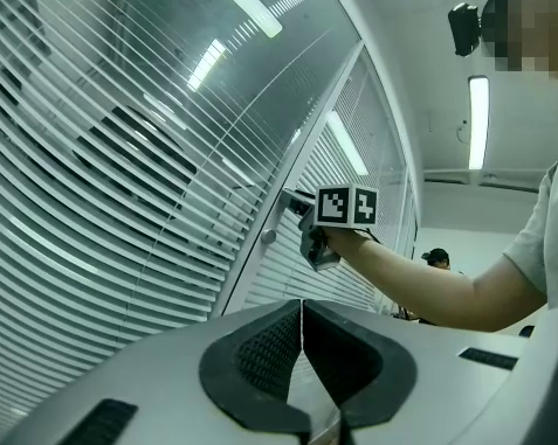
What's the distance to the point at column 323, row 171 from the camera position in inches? 21.4 inches
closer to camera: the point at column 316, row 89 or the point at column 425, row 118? the point at column 316, row 89
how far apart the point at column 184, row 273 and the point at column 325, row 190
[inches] 11.6 inches
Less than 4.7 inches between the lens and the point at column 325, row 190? no
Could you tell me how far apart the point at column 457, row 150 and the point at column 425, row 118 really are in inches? 35.4 inches
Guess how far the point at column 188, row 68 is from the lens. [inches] 10.1 inches
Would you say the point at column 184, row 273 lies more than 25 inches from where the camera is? no
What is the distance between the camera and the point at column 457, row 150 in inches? 78.6 inches
